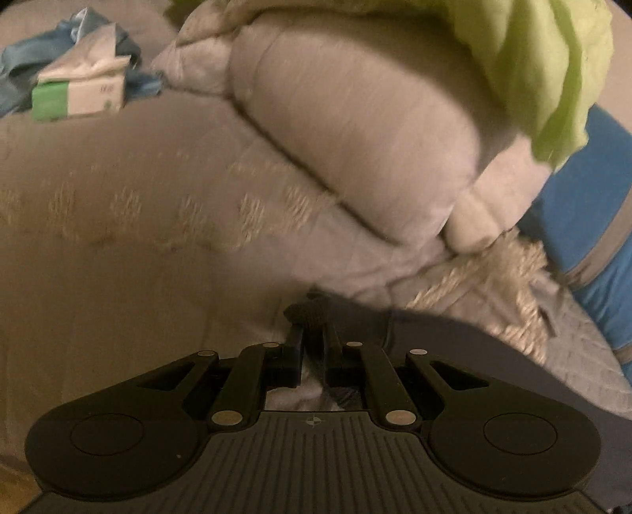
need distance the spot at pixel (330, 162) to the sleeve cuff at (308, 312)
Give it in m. ~0.148m
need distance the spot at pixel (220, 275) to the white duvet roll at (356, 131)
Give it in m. ~0.150m
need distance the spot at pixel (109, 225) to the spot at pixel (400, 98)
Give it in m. ~0.240m
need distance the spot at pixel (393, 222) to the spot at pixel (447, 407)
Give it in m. ~0.203m
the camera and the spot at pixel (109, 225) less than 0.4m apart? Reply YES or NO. YES
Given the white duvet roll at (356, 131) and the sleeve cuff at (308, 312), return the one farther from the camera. The white duvet roll
